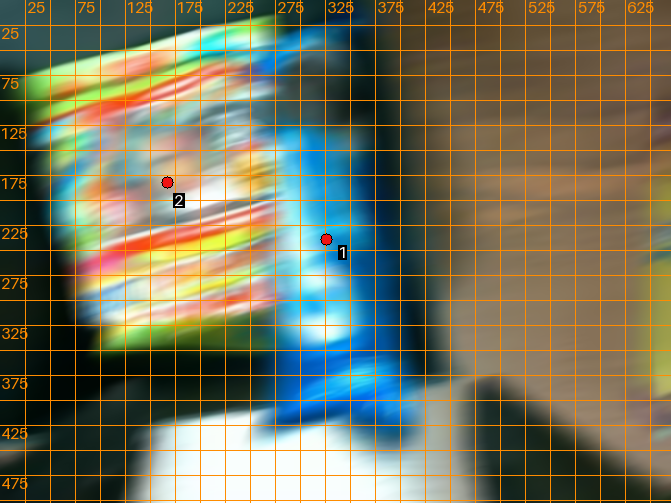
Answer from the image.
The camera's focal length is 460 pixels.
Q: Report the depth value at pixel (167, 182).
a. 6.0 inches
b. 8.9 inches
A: b. 8.9 inches
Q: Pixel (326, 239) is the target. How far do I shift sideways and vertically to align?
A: 0.4 inches to the right / 0.1 inches up.
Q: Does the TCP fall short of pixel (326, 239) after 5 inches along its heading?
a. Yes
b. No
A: b. No
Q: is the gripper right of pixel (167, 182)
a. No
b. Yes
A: b. Yes
